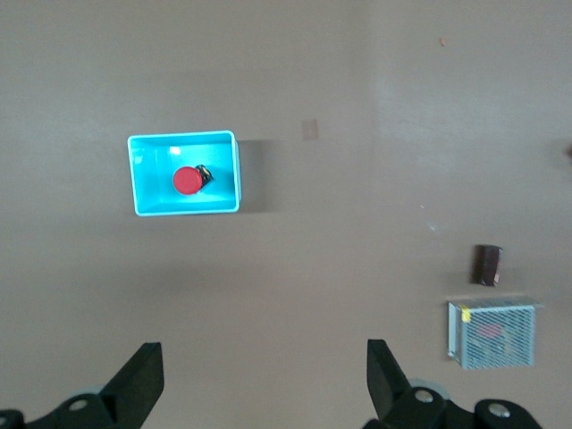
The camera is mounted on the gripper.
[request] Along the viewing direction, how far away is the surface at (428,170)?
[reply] About 0.528m.
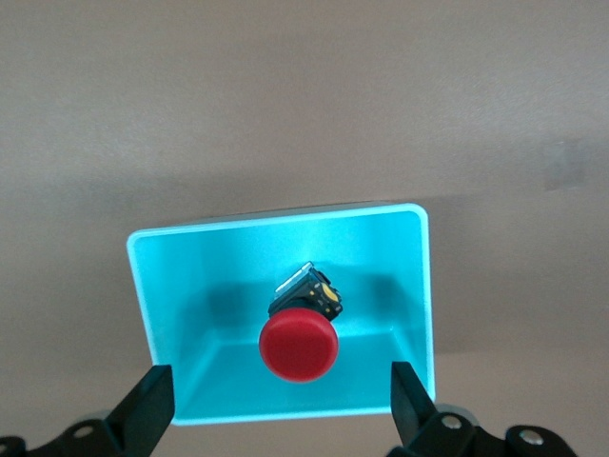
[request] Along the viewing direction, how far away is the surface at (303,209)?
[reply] About 0.233m.
